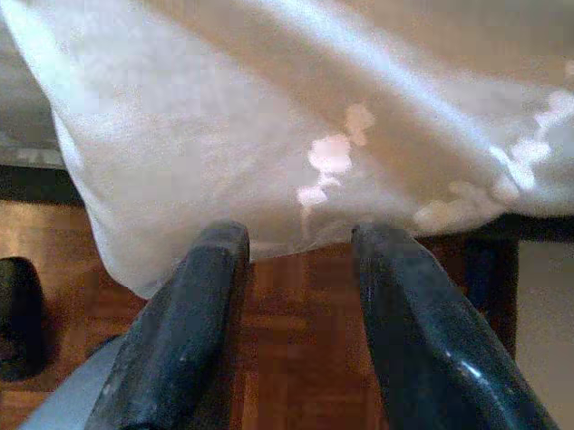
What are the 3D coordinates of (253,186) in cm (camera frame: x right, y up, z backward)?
(-1.3, 1.1, -14.3)

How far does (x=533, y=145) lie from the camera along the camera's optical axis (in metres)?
0.131

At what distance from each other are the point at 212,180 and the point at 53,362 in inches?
25.16

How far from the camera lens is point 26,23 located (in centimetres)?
14.5

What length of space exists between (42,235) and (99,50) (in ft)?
1.960

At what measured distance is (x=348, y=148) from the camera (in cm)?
13.6

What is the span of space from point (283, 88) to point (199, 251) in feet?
0.259

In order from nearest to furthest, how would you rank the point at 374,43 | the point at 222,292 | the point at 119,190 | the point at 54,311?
the point at 222,292 → the point at 374,43 → the point at 119,190 → the point at 54,311

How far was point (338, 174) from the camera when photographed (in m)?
0.139

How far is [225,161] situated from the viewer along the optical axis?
14.1cm

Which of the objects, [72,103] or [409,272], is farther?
[72,103]

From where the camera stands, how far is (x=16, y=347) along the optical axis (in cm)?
57.5

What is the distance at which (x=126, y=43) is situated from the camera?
0.133 meters

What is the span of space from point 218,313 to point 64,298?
673 mm

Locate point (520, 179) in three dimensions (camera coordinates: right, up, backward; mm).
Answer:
(84, 13, -130)

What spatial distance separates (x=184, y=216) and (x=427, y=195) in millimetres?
98

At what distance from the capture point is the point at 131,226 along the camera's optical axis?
0.159 m

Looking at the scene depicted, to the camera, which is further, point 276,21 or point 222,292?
point 276,21

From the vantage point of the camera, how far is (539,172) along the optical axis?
0.131m

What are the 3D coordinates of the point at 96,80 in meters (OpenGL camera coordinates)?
(-0.074, 0.053, -0.139)

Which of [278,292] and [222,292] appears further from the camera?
[278,292]

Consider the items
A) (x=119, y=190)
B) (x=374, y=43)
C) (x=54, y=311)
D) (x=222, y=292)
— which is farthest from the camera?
(x=54, y=311)

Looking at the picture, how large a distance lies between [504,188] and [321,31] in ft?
0.283
